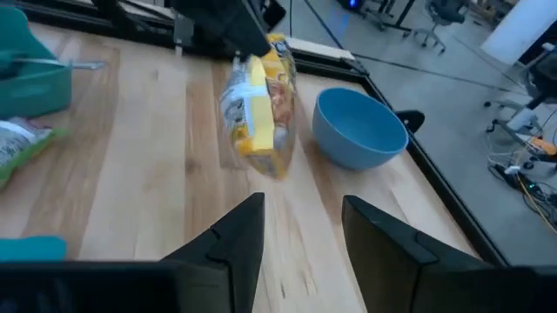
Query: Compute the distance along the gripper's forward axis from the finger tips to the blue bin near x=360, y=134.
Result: 14.8 inches in the pointing direction.
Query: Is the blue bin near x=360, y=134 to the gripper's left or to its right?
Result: Right, I think.
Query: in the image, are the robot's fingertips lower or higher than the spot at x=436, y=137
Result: In the image, the robot's fingertips appear lower than the spot at x=436, y=137.
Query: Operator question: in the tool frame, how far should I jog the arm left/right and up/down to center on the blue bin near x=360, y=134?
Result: Move 5.1 inches to the right and 3.0 inches down.
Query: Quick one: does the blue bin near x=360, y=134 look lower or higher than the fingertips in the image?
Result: In the image, the blue bin near x=360, y=134 appears higher than the fingertips.
